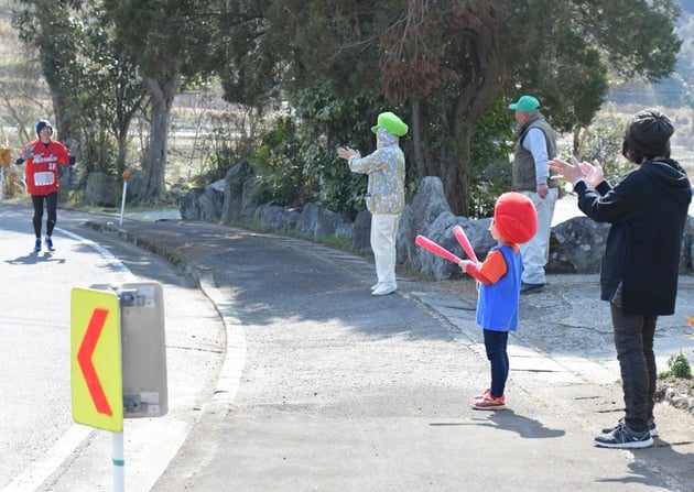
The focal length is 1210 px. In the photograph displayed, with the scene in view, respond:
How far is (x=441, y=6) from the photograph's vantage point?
1475cm

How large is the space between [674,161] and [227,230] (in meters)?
15.3

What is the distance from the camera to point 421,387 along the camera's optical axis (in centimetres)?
802

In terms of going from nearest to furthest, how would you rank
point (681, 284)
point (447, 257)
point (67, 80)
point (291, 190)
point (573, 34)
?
point (447, 257)
point (681, 284)
point (573, 34)
point (291, 190)
point (67, 80)

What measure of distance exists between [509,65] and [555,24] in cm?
120

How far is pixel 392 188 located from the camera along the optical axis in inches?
470

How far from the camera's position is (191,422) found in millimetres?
7605

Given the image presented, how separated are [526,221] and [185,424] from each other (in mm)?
2469

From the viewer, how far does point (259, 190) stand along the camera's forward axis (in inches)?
914

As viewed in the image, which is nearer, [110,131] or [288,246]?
[288,246]

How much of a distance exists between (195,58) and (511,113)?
225 inches

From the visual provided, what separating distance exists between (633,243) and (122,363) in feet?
9.69

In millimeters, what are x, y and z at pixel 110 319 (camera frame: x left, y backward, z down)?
(935, -4773, 292)

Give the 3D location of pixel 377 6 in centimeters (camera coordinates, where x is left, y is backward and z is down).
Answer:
(-39, -1564, -311)

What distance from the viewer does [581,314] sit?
10.5 m

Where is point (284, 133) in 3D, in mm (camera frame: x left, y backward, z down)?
(1211, -23469, -2186)

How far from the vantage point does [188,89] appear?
118 ft

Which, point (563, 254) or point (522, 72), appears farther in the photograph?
point (522, 72)

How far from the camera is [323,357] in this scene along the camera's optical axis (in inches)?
371

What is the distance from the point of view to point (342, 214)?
19.5 metres

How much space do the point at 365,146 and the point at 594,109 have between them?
11.7 feet

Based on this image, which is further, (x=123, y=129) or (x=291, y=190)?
(x=123, y=129)

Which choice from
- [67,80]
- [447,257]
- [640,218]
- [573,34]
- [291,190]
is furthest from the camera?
[67,80]
